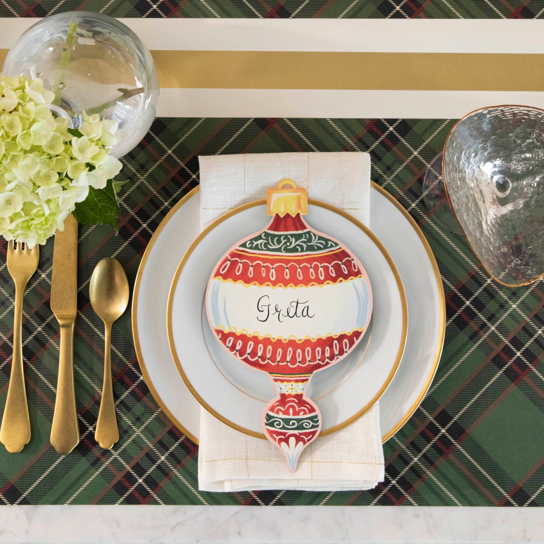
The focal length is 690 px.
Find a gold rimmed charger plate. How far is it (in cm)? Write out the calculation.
Location: (401, 375)
Endpoints: (134, 338), (442, 332)
Apparent size = √((442 - 134)² + (338 - 332)²) = 308 px
True size ≈ 26.8 cm
Depth = focal length · true size / apparent size = 690 · 26.8 / 308 = 60.0 cm
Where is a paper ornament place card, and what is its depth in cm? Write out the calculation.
Location: (289, 312)
Endpoints: (287, 179), (293, 470)
Apparent size = √((293 - 287)² + (470 - 179)²) = 291 px
True size ≈ 24.7 cm
Depth = focal length · true size / apparent size = 690 · 24.7 / 291 = 58.6 cm
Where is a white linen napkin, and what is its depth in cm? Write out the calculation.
Location: (258, 454)
Endpoints: (283, 155), (291, 487)
Apparent size = √((291 - 283)² + (487 - 155)²) = 332 px
True size ≈ 28.4 cm
Depth = focal length · true size / apparent size = 690 · 28.4 / 332 = 59.0 cm
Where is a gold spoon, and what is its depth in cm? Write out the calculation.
Location: (108, 312)
Endpoints: (106, 448), (110, 256)
Apparent size = √((110 - 106)² + (448 - 256)²) = 192 px
True size ≈ 16.9 cm
Depth = focal length · true size / apparent size = 690 · 16.9 / 192 = 60.7 cm
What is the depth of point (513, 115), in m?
0.595
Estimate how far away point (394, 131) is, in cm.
62.8
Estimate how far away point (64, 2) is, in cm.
63.1
